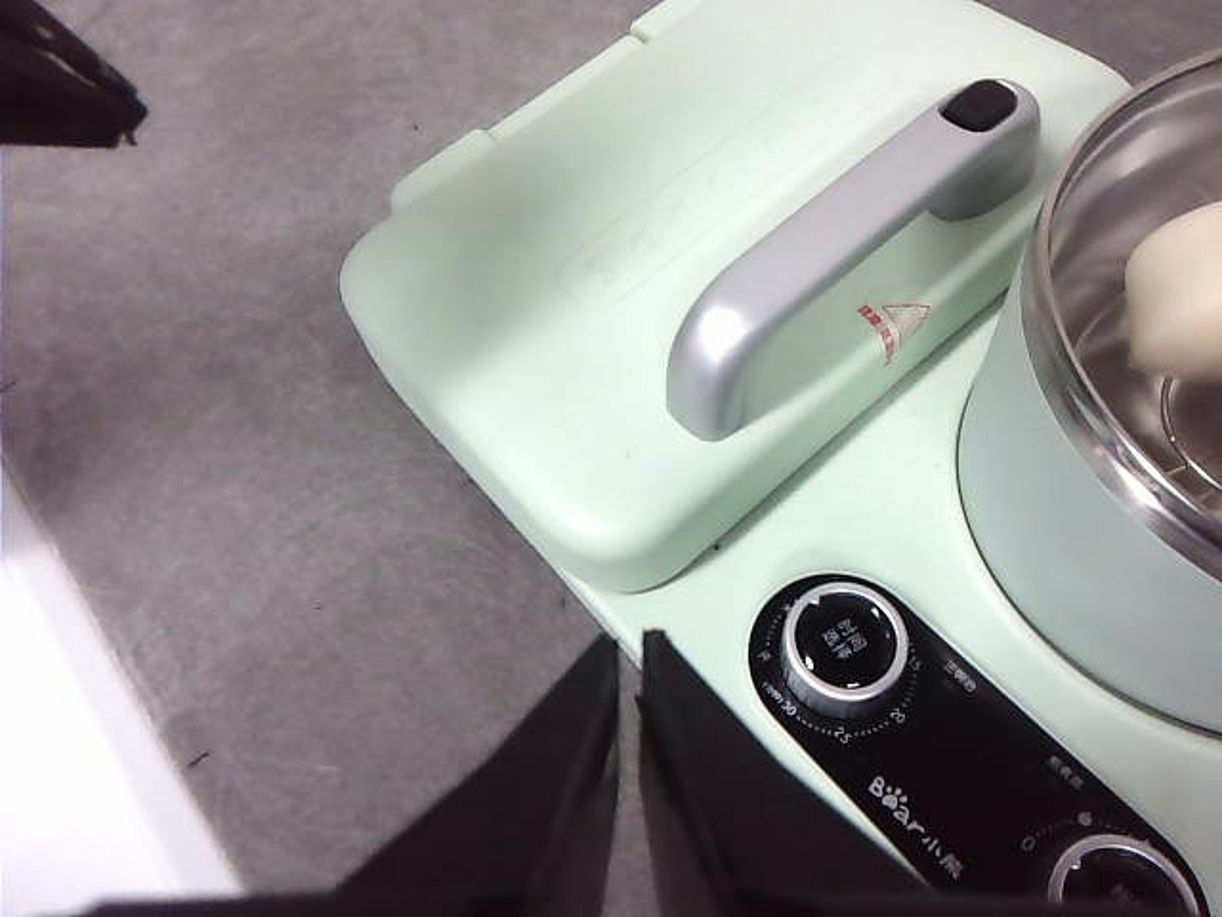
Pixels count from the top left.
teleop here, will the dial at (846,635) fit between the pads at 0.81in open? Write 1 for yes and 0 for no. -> 0
